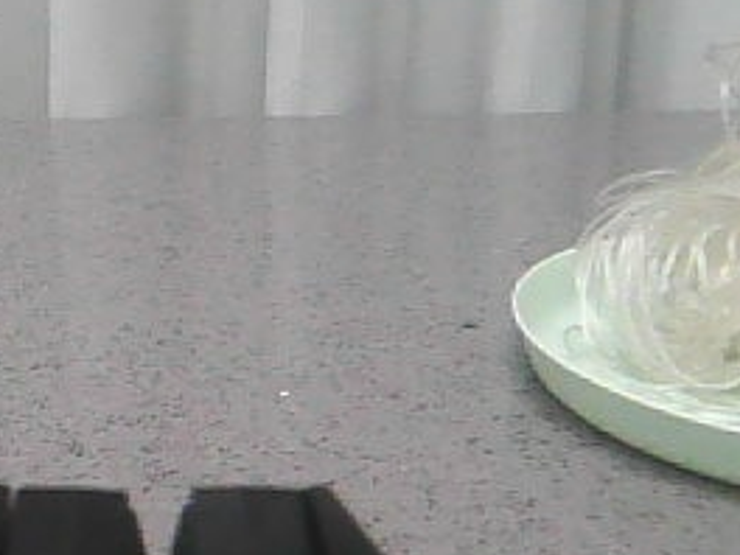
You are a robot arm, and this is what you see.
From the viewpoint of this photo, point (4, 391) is forty-one centimetres away.
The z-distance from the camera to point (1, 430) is thirty-nine centimetres.
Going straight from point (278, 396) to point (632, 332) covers ten centimetres.
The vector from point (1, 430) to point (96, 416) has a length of three centimetres.
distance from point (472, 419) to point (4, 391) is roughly fourteen centimetres
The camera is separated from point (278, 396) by forty-two centimetres.
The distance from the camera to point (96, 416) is forty centimetres.
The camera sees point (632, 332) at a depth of forty-two centimetres.
